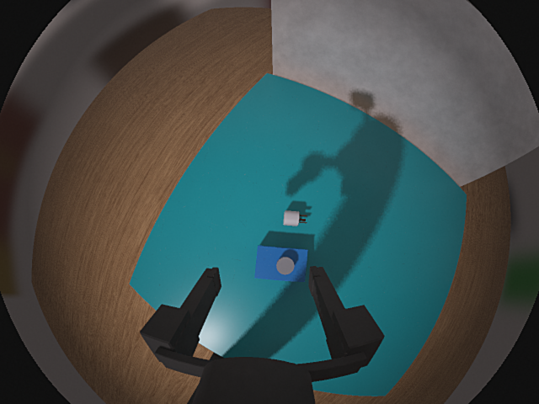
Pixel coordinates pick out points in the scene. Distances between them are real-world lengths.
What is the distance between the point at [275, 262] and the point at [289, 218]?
8.0 cm
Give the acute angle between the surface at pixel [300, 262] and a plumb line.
90°
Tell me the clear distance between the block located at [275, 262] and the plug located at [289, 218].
4.3 cm
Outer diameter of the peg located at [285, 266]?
2.9 cm
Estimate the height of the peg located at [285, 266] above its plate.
1.6 cm
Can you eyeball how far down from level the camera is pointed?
76°
